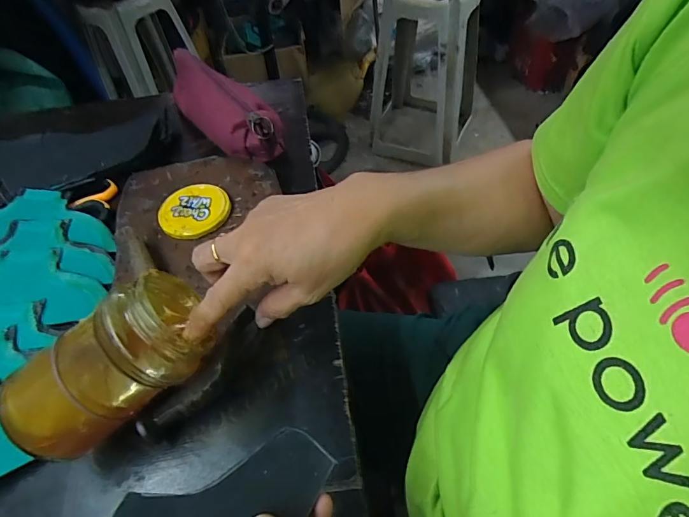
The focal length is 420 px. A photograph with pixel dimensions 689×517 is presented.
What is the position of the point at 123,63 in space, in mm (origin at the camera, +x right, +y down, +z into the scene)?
(-821, -724, 1543)

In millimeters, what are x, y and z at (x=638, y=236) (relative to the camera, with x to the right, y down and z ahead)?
(121, -9, 171)

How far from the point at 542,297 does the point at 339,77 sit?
1.778m

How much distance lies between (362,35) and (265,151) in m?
1.604

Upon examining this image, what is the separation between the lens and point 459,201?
0.304 meters

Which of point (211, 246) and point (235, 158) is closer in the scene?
point (211, 246)

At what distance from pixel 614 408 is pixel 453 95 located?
140.7 centimetres

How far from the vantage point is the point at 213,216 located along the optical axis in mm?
420

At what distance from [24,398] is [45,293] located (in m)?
0.162

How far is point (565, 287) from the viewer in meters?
0.194

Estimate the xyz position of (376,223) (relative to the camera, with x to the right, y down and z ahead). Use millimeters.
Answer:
(20, -23, 270)

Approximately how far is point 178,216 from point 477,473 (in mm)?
347

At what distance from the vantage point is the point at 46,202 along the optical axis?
45.8 centimetres

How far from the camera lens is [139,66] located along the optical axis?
62.54 inches

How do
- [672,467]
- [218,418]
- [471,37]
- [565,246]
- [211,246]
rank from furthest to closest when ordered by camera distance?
[471,37], [218,418], [211,246], [565,246], [672,467]

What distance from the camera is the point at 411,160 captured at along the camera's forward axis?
5.292 feet

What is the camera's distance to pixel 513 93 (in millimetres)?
1709

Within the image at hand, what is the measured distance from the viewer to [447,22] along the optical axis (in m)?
1.186

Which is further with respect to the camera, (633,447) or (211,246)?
(211,246)

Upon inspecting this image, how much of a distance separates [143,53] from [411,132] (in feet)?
3.573

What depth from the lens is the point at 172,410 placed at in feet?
0.993

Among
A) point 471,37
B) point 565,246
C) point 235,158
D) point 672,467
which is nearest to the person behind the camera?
point 672,467

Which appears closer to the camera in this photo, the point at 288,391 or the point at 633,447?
the point at 633,447
